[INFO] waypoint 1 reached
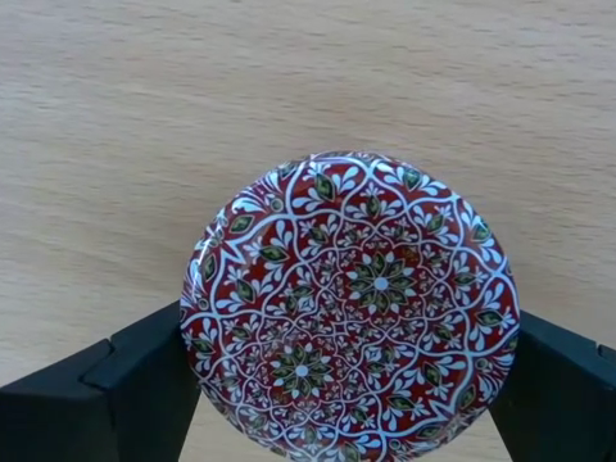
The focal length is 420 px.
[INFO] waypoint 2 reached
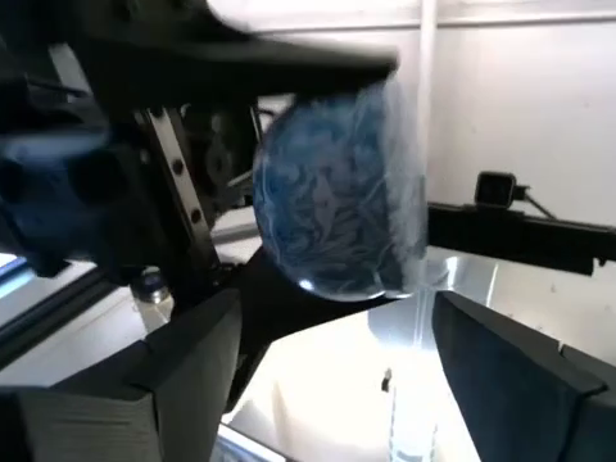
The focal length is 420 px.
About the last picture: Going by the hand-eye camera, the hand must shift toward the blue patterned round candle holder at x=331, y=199 up.
